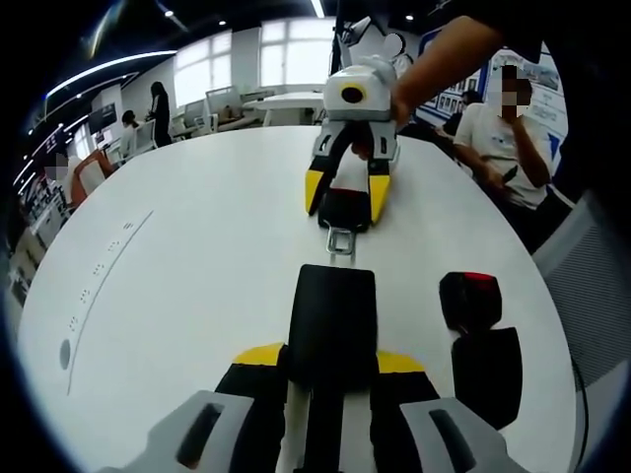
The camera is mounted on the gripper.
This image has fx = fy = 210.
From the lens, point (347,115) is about 200 mm away.
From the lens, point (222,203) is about 244 mm away.
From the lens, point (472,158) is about 663 mm away.
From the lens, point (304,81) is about 3016 mm away.
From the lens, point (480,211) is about 264 mm away.
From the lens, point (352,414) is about 98 mm away.
